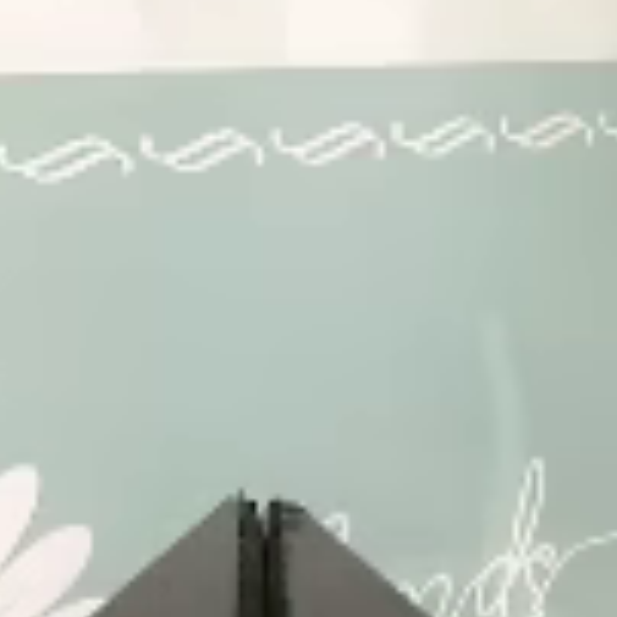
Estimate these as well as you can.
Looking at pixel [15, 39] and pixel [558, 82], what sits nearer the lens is pixel [15, 39].
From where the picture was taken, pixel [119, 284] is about 32.9 centimetres away.
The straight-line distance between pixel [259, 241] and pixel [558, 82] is 10.3 centimetres.
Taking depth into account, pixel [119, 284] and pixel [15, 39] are 5.8 centimetres apart.
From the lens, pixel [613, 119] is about 40.7 centimetres away.
